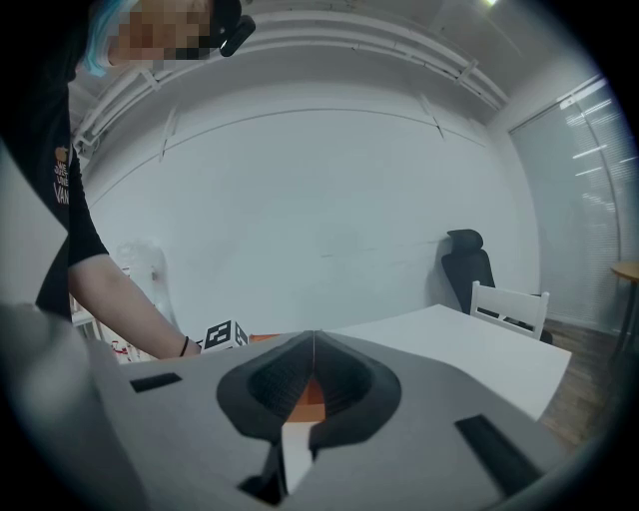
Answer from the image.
Would you say the spot at column 264, row 285 sits under 410 millimeters away from the camera? Answer: nope
Estimate the camera's range to the spot at column 234, row 136. Use millimeters. Answer: Looking through the camera, the spot at column 234, row 136 is about 822 millimeters away.
How much is the distance from the spot at column 366, row 183 to the spot at column 319, row 187, in millimeters? Answer: The distance of the spot at column 366, row 183 from the spot at column 319, row 187 is about 306 millimeters.
Estimate how far from the lens the spot at column 319, row 187 is. Use millimeters. Answer: In this image, the depth of the spot at column 319, row 187 is roughly 851 millimeters.
How far does the spot at column 407, row 182 lie from the point of view of this shot, in millimeters? Answer: The scene depth at the spot at column 407, row 182 is 896 millimeters.
What's the range from the camera to the spot at column 259, row 283, in millimeters? Answer: The camera sees the spot at column 259, row 283 at a depth of 817 millimeters.
Estimate depth: the spot at column 319, row 217. Use millimeters. Answer: From where the picture was taken, the spot at column 319, row 217 is about 846 millimeters away.
